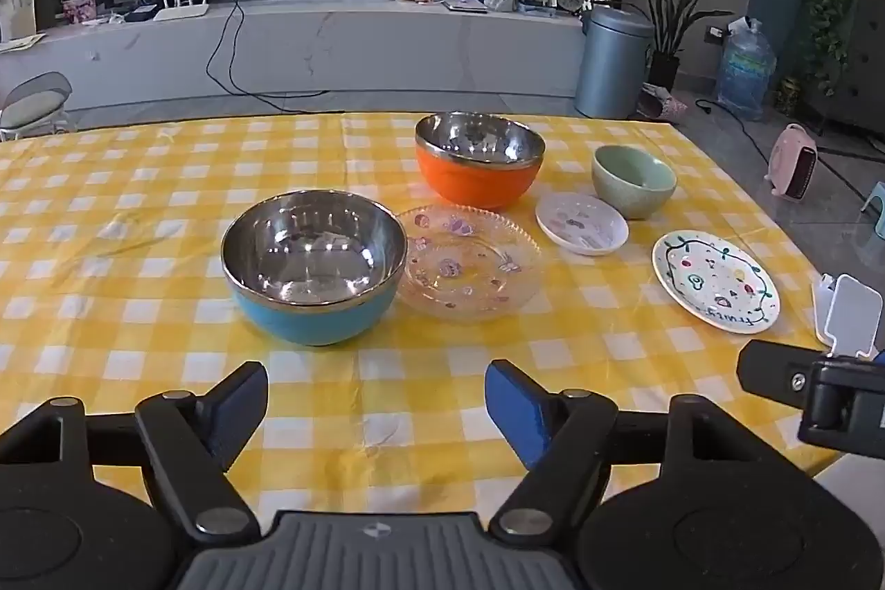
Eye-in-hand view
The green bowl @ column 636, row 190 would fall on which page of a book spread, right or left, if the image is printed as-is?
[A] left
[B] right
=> [B] right
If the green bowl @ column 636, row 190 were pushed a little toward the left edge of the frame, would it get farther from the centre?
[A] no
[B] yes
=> [A] no
